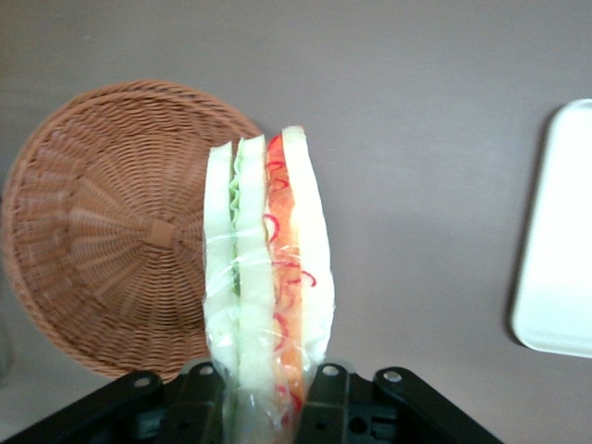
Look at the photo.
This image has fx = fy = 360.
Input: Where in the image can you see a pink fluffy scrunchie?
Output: no pink fluffy scrunchie in this image
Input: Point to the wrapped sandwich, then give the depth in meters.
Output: (266, 268), 0.122 m
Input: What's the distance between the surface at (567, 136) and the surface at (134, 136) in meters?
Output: 0.448
